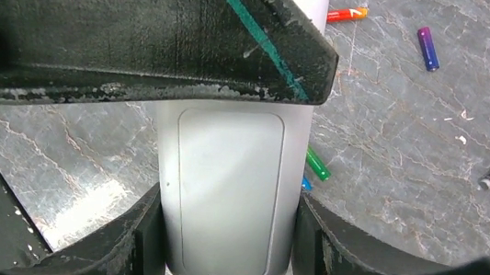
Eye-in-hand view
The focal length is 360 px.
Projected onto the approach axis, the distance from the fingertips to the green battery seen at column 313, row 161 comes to 4.2 inches.
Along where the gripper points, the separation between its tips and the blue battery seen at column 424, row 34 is 8.7 inches.
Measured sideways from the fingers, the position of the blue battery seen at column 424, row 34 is 7.5 inches to the right.
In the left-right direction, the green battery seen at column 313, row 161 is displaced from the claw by 2.9 inches to the right.
